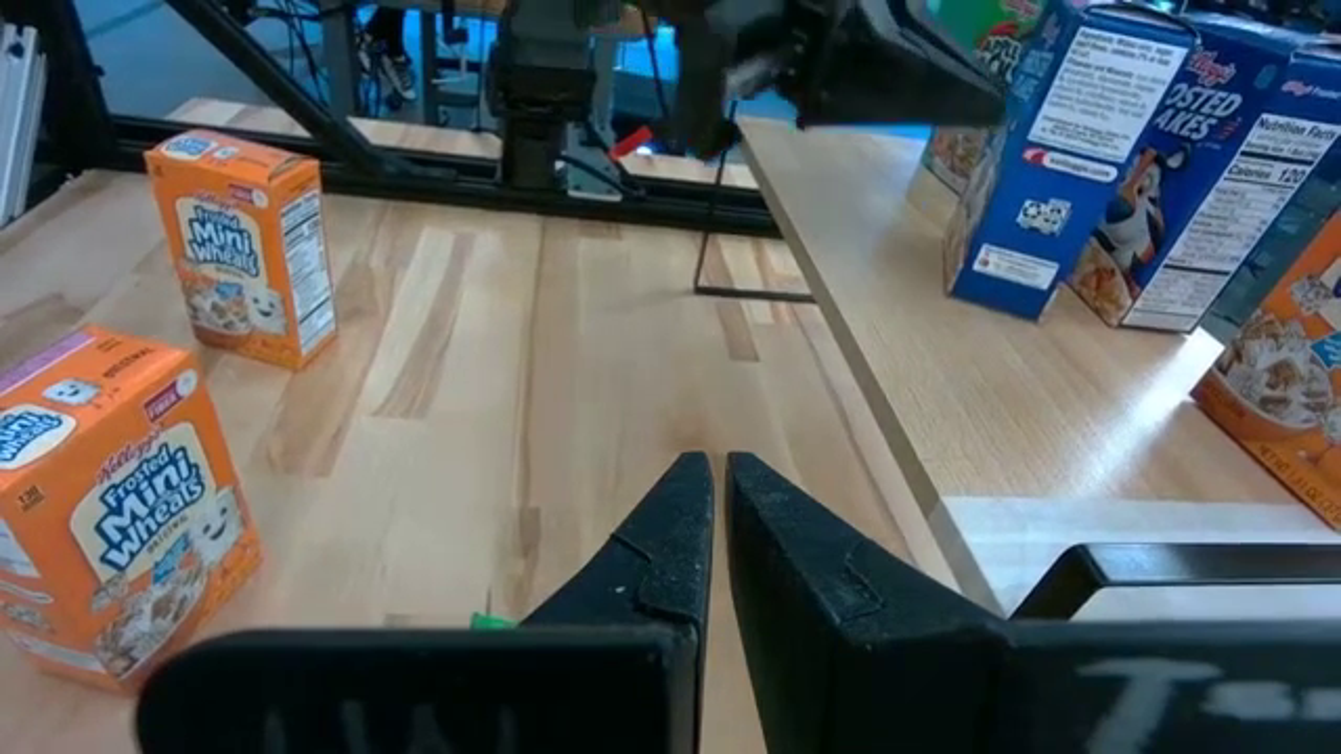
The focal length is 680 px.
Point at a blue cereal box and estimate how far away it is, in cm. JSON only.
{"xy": [1105, 51], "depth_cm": 23.8}
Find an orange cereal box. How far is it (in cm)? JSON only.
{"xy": [1268, 394], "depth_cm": 24.4}
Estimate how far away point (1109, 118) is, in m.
0.251
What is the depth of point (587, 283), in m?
0.550
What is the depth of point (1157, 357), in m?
0.298
